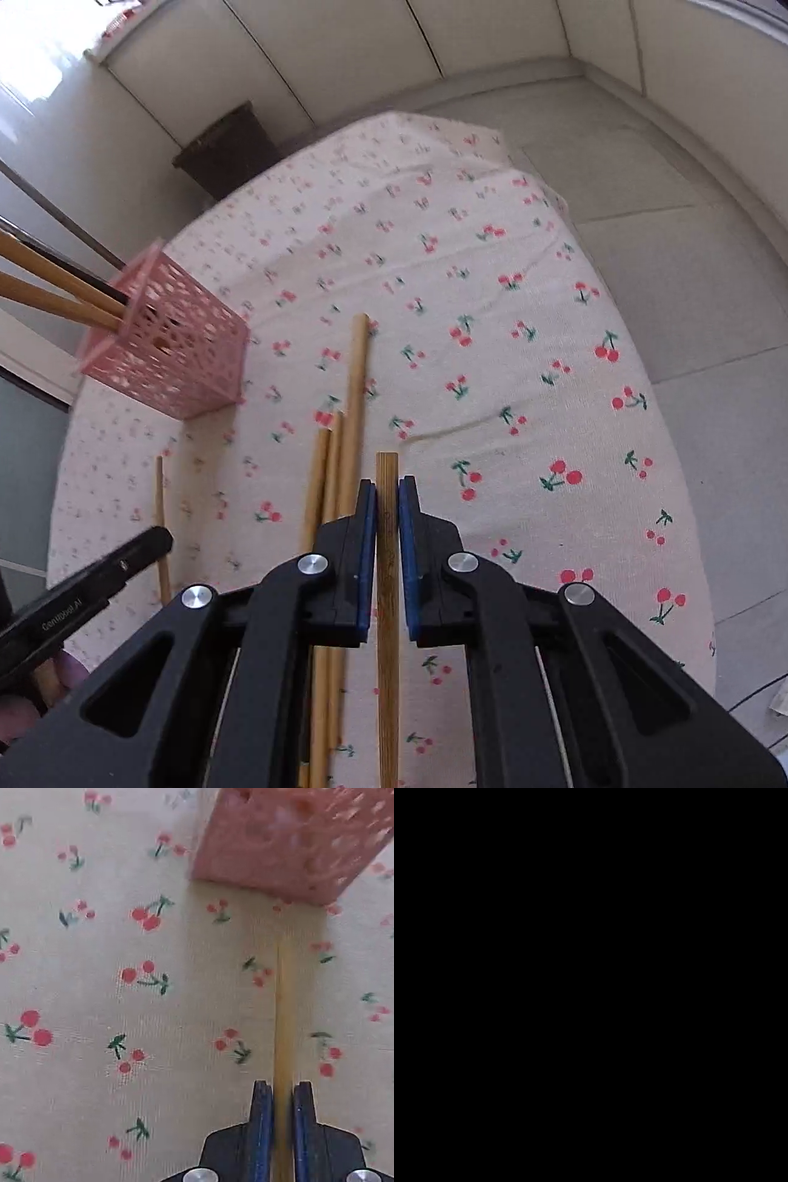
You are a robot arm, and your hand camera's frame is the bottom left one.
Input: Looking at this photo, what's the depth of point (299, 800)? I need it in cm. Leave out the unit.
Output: 13.5
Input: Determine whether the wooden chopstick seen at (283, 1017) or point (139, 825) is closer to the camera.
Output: wooden chopstick seen at (283, 1017)
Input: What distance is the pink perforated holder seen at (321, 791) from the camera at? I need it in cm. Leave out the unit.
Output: 12.9
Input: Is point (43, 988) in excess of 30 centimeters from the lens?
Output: No
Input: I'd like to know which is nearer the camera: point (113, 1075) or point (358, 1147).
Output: point (358, 1147)
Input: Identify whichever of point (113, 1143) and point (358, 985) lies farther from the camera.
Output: point (358, 985)
